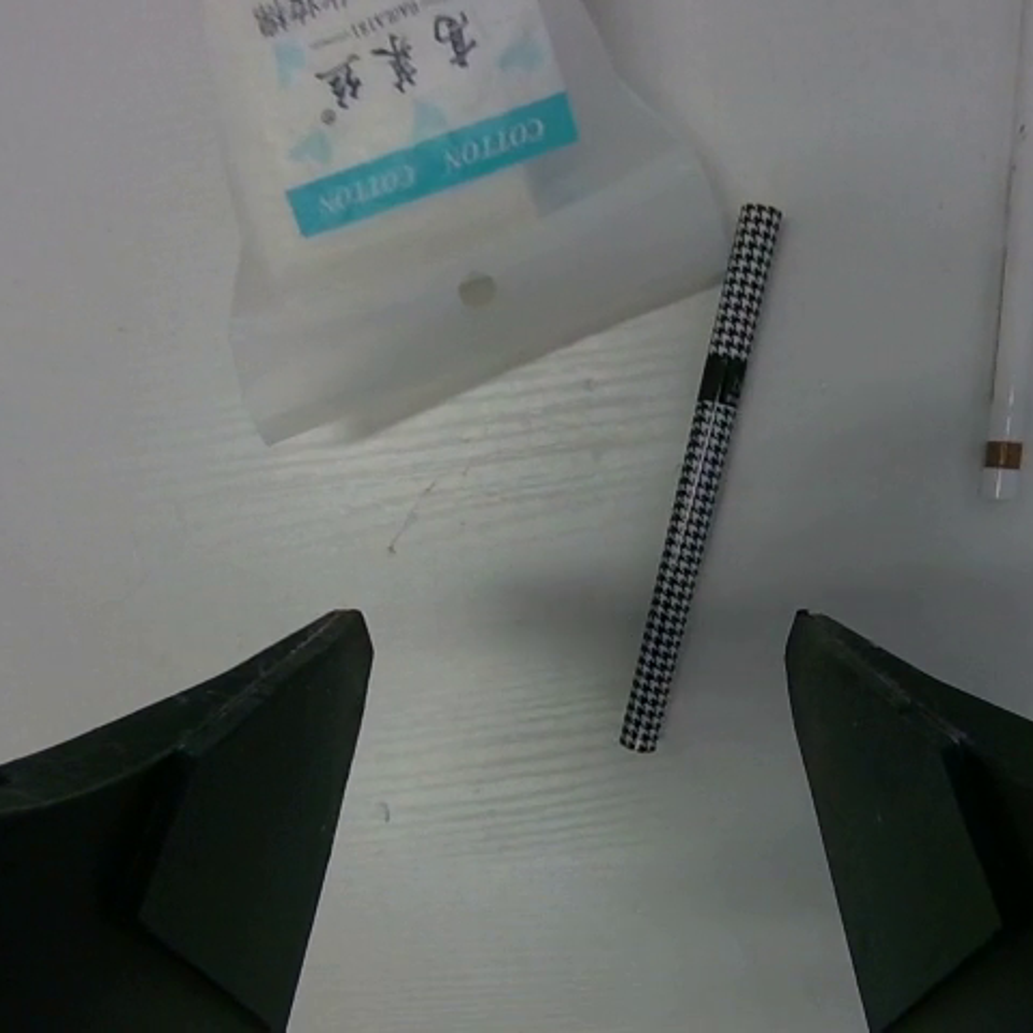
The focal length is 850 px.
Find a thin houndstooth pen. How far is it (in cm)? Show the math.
Location: (700, 478)
Edge pixels: (638, 752), (763, 204)
Size in pixels = √((763 - 638)² + (752 - 204)²) = 562 px
Physical size ≈ 13.0 cm
Depth = focal length · physical size / size in pixels = 850 · 13.0 / 562 = 19.7 cm
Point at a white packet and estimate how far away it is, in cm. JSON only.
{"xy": [433, 196], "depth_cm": 17.3}
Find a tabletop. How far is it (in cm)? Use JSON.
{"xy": [89, 541], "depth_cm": 22.1}
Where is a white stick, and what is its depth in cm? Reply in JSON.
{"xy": [1014, 235], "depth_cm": 18.7}
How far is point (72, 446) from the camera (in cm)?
22.0
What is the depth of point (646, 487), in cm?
20.2
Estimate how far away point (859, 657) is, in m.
0.116
